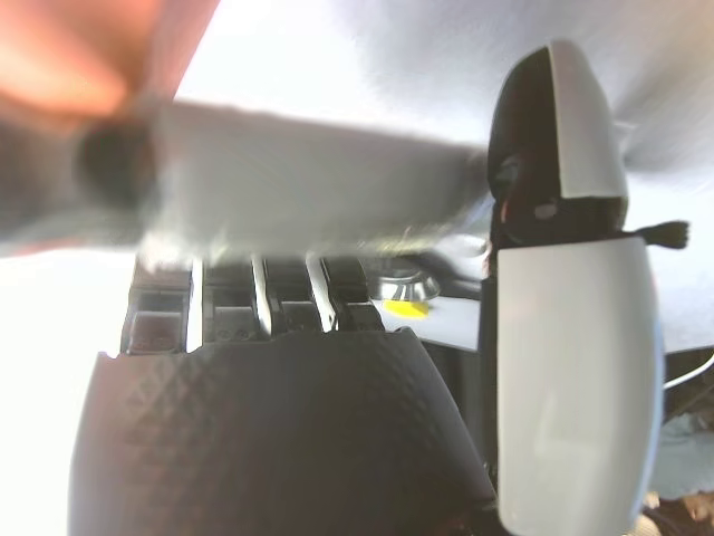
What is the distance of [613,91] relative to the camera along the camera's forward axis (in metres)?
0.13

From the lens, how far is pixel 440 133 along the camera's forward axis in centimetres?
17.4
